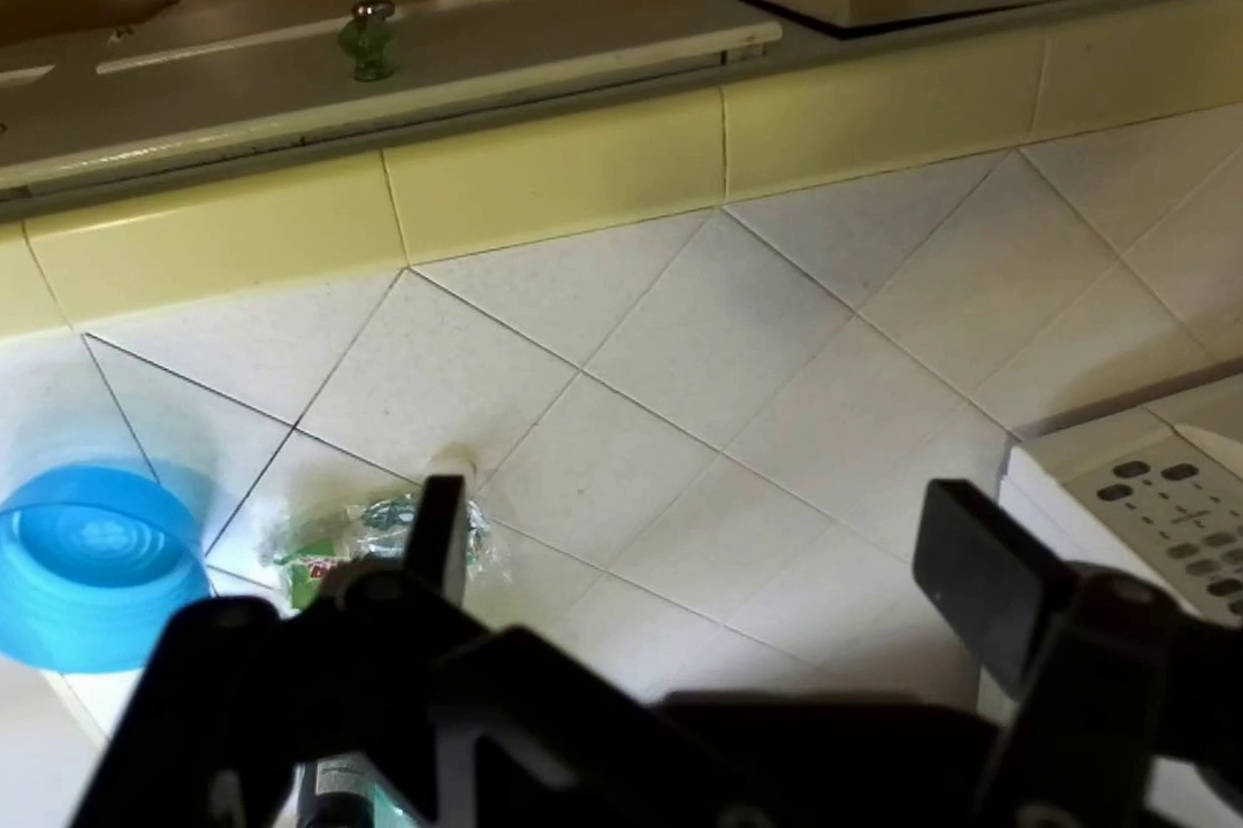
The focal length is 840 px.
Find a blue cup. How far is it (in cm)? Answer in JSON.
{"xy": [75, 570], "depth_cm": 45.7}
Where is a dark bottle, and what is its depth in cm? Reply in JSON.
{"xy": [335, 795], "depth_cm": 48.9}
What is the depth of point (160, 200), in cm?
33.3
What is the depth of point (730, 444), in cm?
47.9
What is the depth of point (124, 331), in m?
0.374
